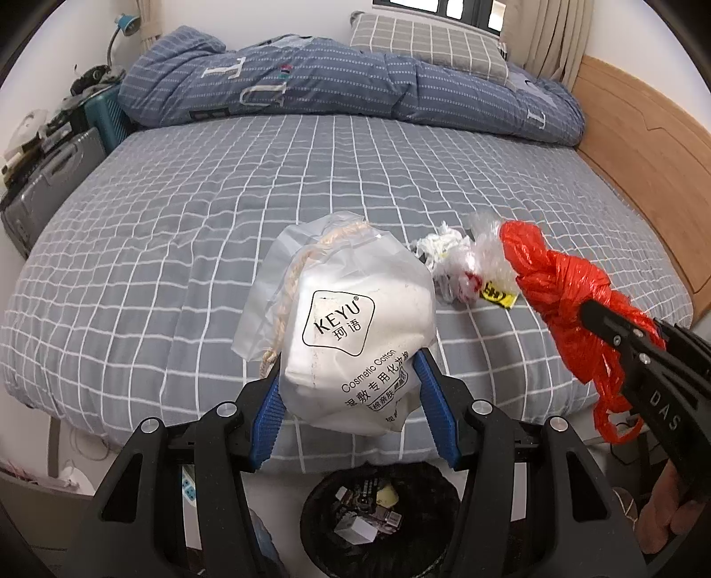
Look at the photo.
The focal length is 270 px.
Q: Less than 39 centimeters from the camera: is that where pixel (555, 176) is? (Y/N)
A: N
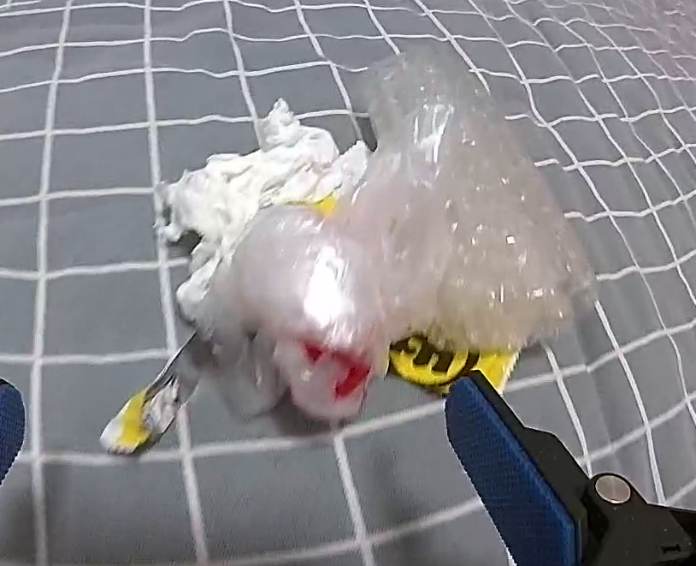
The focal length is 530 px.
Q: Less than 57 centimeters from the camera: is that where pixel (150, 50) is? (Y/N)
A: Y
